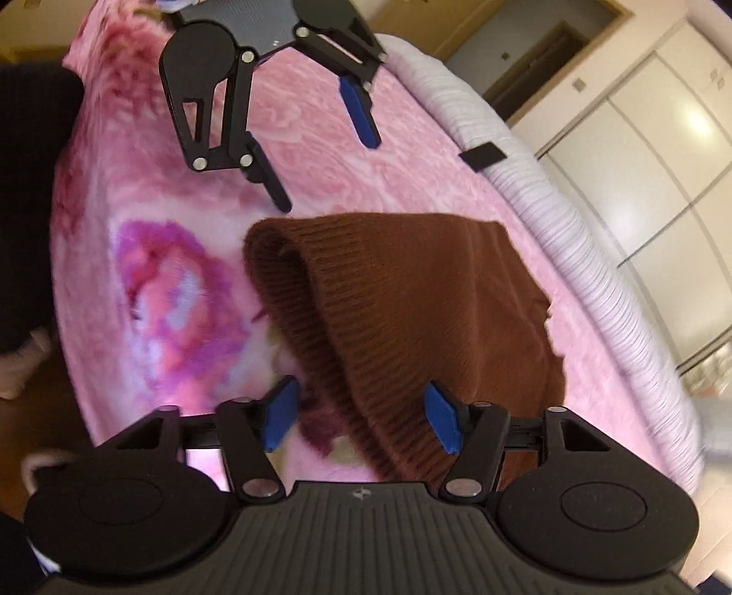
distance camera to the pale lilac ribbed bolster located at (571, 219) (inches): 31.8
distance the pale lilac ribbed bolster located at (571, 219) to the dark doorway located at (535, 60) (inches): 107.7
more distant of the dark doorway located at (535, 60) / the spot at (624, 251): dark doorway located at (535, 60)
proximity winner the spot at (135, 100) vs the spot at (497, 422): spot at (497, 422)
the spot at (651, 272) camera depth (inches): 61.4
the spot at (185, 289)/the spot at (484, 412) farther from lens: spot at (185, 289)
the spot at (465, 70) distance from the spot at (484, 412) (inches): 143.8
